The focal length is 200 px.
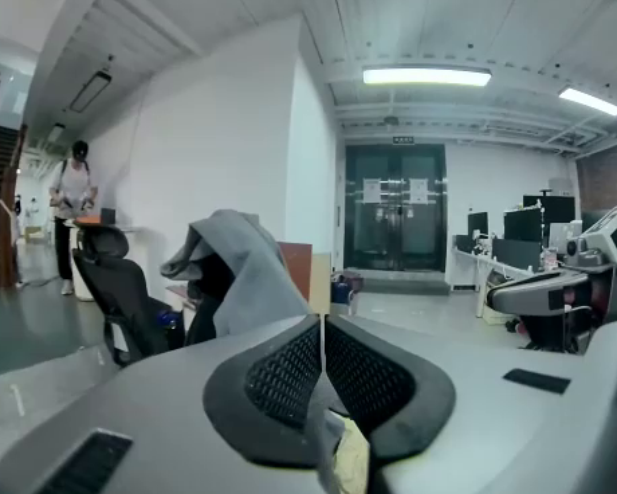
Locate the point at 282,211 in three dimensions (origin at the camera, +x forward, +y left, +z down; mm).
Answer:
(1222, 162, -215)

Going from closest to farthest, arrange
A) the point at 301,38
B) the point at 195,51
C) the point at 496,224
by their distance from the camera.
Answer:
the point at 301,38, the point at 195,51, the point at 496,224

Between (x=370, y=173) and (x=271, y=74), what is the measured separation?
9.130ft

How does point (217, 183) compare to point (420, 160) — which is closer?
point (217, 183)

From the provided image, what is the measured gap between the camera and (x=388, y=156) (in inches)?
132.91

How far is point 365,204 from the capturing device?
361.2 cm

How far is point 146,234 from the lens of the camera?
1.696m

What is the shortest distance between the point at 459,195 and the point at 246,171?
3599mm

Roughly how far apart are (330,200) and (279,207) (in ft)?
4.268

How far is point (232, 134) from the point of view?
1291 millimetres

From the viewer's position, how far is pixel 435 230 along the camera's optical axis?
10.712 feet

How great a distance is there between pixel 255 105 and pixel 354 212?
2.800 metres

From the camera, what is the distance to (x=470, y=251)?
96.62 inches

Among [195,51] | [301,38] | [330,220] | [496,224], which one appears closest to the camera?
[301,38]

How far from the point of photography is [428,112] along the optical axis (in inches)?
83.70

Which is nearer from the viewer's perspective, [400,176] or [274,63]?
[274,63]

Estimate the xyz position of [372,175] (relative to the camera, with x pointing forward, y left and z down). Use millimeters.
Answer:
(3514, -1194, -1330)

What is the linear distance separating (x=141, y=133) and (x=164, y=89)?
0.549 m

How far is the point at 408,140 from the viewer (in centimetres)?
257.9

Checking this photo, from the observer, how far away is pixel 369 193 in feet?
11.711

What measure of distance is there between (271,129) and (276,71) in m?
0.492

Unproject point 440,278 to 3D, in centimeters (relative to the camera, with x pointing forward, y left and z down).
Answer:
(330.1, -238.1, 64.0)

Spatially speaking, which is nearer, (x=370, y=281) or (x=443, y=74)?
(x=443, y=74)
